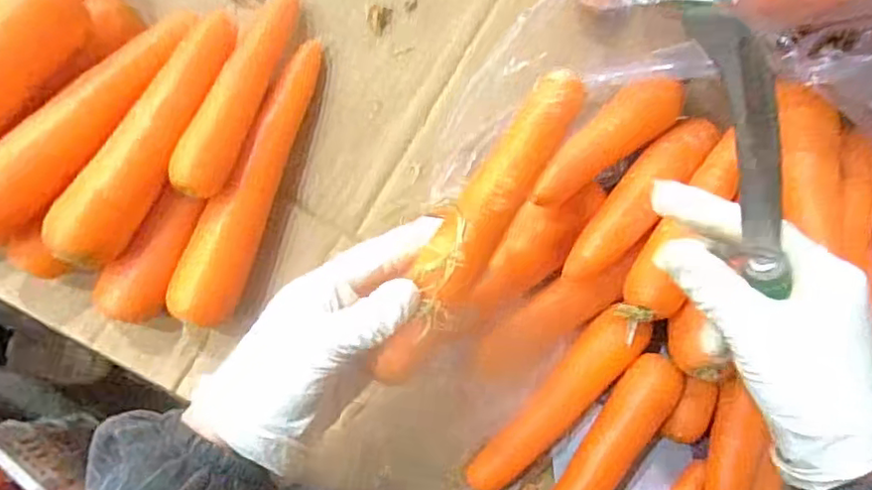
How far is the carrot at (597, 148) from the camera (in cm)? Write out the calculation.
Edge pixels: (529, 198), (684, 89)
Actual size: about 12.2 cm
Size in pixels = sqrt((684 - 529)^2 + (198 - 89)^2) = 189 px
Focal length: about 620 px
Distance from the camera = focal length * actual size / size in pixels = 620 * 12.2 / 189 = 40.0 cm
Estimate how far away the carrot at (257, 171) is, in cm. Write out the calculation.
Edge pixels: (319, 40), (189, 323)
Actual size: about 20.8 cm
Size in pixels = sqrt((319 - 189)^2 + (323 - 40)^2) = 311 px
Distance from the camera = focal length * actual size / size in pixels = 620 * 20.8 / 311 = 41.5 cm
